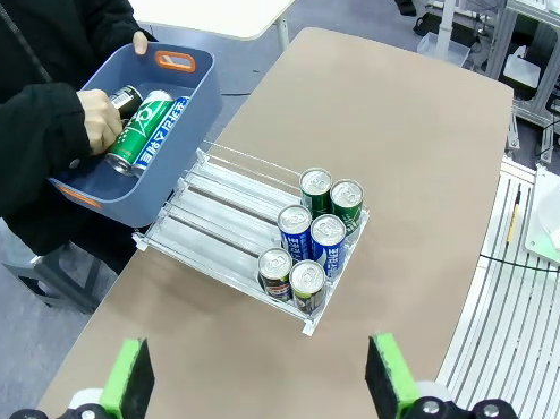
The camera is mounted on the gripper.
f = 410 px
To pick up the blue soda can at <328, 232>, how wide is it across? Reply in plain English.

4.5 cm wide.

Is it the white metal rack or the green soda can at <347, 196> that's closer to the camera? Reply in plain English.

The green soda can is nearer.

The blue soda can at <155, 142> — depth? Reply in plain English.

That's 55.9 cm.

